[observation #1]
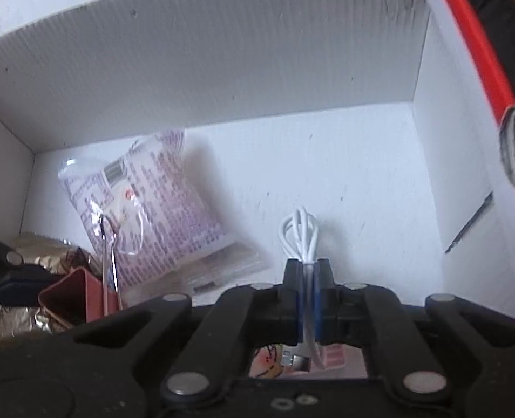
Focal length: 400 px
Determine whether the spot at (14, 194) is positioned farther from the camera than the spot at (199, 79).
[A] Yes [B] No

[A]

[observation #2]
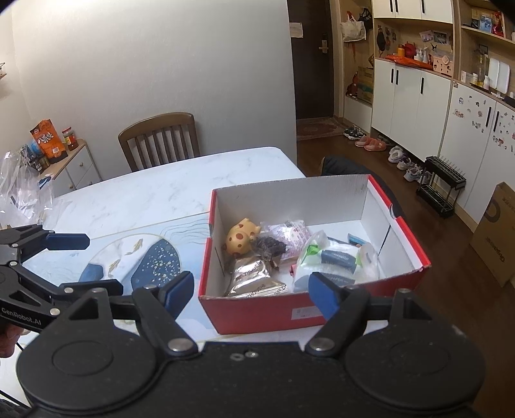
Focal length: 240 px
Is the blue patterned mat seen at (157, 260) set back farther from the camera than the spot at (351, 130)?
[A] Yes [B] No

[B]

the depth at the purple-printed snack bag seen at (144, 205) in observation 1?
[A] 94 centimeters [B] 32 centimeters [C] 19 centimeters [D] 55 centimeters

[C]

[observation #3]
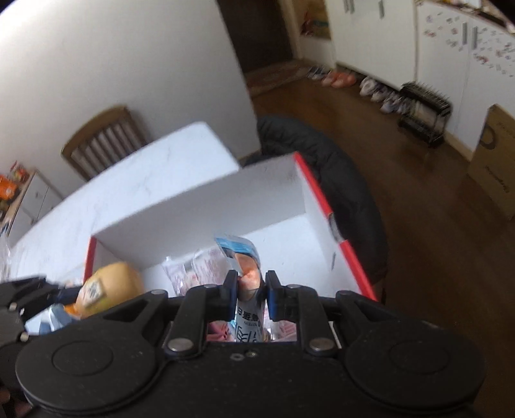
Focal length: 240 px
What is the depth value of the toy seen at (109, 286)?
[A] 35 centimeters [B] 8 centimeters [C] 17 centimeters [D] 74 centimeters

[C]

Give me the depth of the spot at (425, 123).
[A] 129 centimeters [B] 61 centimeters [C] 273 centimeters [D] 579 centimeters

[A]

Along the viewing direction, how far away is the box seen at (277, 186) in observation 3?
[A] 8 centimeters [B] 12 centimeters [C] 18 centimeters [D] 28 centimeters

[D]

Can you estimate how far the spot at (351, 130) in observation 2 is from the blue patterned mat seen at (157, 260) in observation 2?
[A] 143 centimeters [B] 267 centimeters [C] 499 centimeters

[B]

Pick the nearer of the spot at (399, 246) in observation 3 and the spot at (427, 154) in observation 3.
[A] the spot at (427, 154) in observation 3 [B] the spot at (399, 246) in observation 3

[B]

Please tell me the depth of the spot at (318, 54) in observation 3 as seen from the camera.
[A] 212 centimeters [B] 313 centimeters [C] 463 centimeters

[A]

